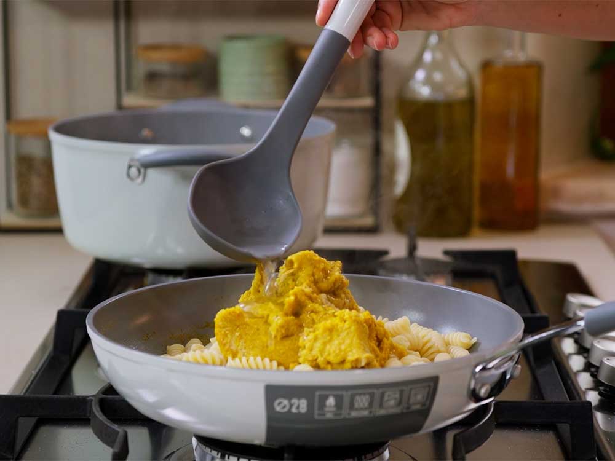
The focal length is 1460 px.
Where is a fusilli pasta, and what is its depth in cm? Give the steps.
Location: (400, 332)
Endpoints: (166, 357), (476, 340)
Apparent size = √((476 - 166)² + (357 - 340)²) = 310 px
Physical size ≈ 22.5 cm
Distance = focal length × physical size / apparent size = 1460 × 22.5 / 310 = 106.0 cm
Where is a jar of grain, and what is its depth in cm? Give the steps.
Location: (31, 168)
Endpoints: (26, 118), (36, 216)
Apparent size = √((36 - 26)² + (216 - 118)²) = 99 px
Physical size ≈ 10.7 cm
Distance = focal length × physical size / apparent size = 1460 × 10.7 / 99 = 157.8 cm
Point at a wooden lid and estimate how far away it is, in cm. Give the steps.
Location: (171, 53)
Endpoints: (136, 52), (206, 54)
Apparent size = √((206 - 136)² + (54 - 52)²) = 70 px
Physical size ≈ 7.8 cm
Distance = focal length × physical size / apparent size = 1460 × 7.8 / 70 = 162.7 cm
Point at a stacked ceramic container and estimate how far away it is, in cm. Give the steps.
Location: (254, 68)
Endpoints: (218, 73), (289, 63)
Apparent size = √((289 - 218)² + (73 - 63)²) = 72 px
Physical size ≈ 7.8 cm
Distance = focal length × physical size / apparent size = 1460 × 7.8 / 72 = 158.2 cm
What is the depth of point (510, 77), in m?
1.59
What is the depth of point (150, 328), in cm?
108.0
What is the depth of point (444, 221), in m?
1.60
